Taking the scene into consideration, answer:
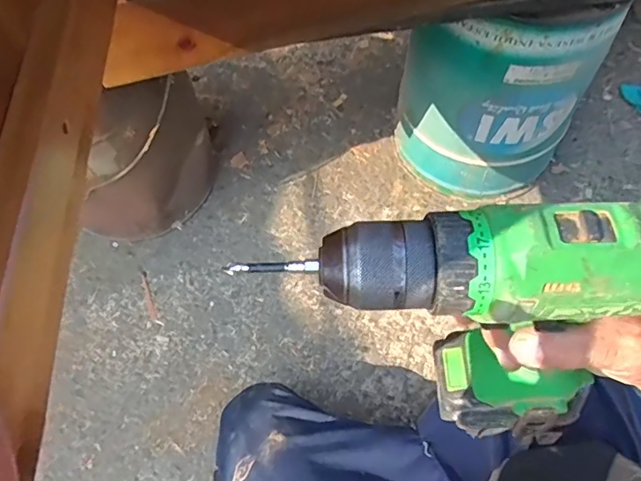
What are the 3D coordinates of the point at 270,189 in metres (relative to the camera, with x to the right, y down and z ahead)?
(-0.091, -0.093, 0.951)

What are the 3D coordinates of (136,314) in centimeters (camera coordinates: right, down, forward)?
(-30.0, 12.1, 85.6)

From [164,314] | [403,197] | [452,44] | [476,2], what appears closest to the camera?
[476,2]

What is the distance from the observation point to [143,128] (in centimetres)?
70.4

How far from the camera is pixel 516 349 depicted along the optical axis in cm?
26.1

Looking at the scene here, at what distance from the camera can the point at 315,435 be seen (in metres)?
0.59

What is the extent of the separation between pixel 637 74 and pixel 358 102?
0.58 meters

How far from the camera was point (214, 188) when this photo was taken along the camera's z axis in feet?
3.17

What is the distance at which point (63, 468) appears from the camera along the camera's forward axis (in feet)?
2.47

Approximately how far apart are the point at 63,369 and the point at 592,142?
39.65 inches

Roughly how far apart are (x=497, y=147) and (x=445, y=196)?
160mm

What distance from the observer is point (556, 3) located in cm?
59.0

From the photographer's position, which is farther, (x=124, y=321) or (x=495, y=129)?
(x=124, y=321)

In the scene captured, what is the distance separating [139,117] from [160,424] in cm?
44.0

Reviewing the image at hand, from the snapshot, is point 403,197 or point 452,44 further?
point 403,197

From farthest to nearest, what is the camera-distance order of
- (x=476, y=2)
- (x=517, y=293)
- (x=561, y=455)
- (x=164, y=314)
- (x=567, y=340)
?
(x=164, y=314) > (x=476, y=2) > (x=561, y=455) > (x=567, y=340) > (x=517, y=293)

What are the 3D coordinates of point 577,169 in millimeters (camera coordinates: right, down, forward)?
(477, -132, 947)

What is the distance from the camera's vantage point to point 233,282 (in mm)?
864

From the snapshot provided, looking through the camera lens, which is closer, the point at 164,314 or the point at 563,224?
the point at 563,224

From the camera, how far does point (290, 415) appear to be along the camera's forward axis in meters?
0.62

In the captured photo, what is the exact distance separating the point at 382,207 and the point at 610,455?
552mm

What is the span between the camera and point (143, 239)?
36.40 inches

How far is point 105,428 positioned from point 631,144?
3.391 ft
